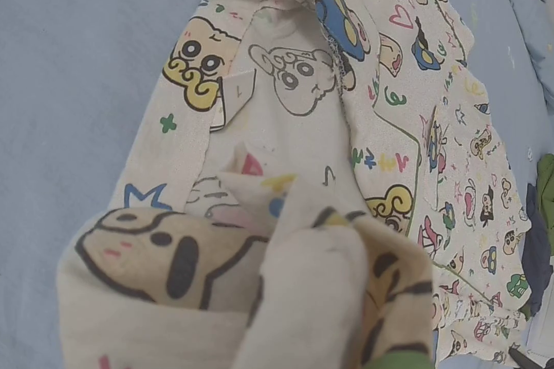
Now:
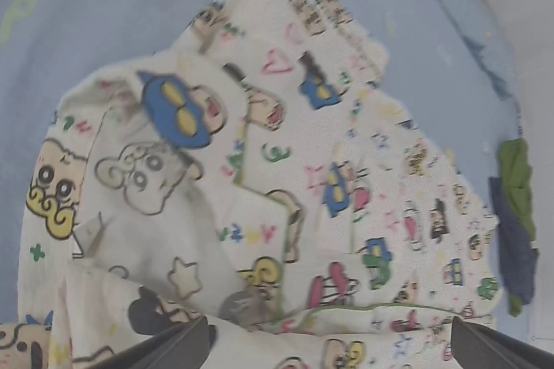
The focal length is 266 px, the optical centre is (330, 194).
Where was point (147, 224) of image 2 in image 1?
[290, 123]
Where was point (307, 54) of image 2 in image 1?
[417, 19]
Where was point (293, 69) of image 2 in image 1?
[412, 27]
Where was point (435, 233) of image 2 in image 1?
[484, 216]
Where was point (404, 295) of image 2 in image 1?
[454, 264]
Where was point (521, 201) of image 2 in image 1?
[551, 214]
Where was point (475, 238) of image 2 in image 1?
[511, 233]
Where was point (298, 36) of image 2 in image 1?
[412, 1]
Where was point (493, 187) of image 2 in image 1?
[530, 193]
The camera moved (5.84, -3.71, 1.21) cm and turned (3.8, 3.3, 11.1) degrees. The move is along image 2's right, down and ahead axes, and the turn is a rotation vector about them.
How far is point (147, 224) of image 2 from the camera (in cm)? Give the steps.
Match in image 1: (290, 123)
Lens distortion: too large to triangulate
Depth by eye ≈ 11.8 cm
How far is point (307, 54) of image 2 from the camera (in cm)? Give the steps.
Match in image 1: (417, 19)
Lens distortion: too large to triangulate
Depth by eye ≈ 21.1 cm
